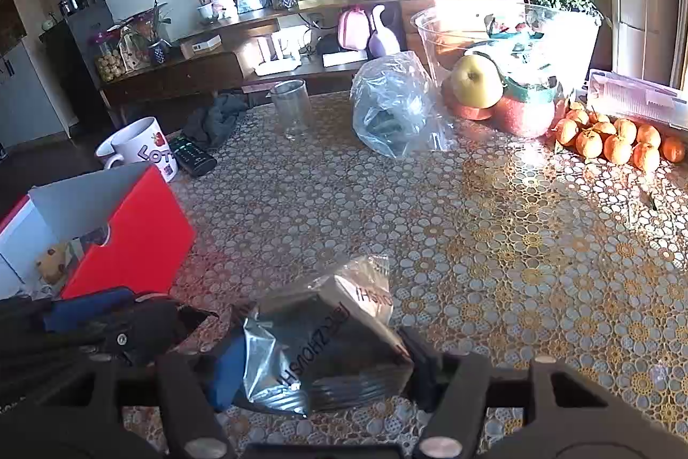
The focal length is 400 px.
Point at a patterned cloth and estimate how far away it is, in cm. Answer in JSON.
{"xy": [522, 250], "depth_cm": 33.5}
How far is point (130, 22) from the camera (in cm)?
201.0
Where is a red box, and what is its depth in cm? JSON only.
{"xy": [151, 236], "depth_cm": 38.1}
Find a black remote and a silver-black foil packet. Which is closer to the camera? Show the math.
Black remote: pixel (192, 156), depth ~ 59.5 cm
Silver-black foil packet: pixel (320, 342), depth ~ 12.4 cm
Depths: 12.4 < 59.5
Answer: silver-black foil packet
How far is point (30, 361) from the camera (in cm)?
10.8
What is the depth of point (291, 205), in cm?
46.5
